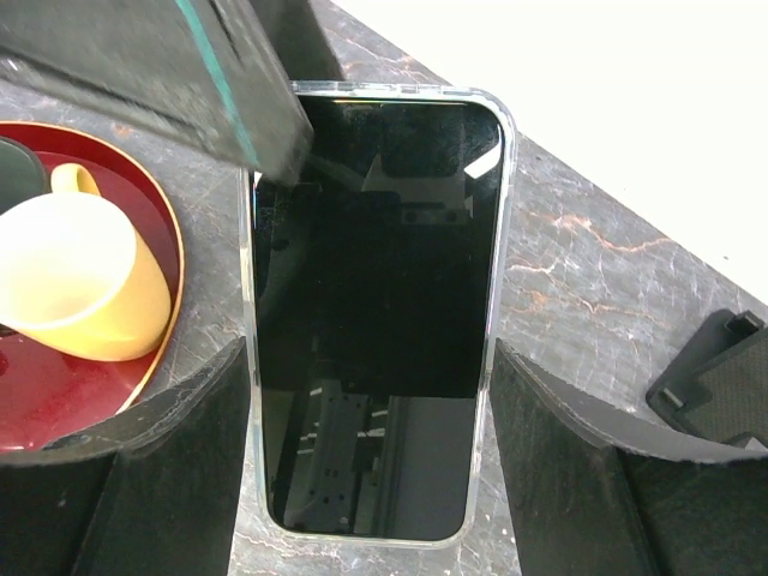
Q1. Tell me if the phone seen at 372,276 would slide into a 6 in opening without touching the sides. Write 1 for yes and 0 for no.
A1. 1

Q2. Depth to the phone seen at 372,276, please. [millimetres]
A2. 134 mm from the camera.

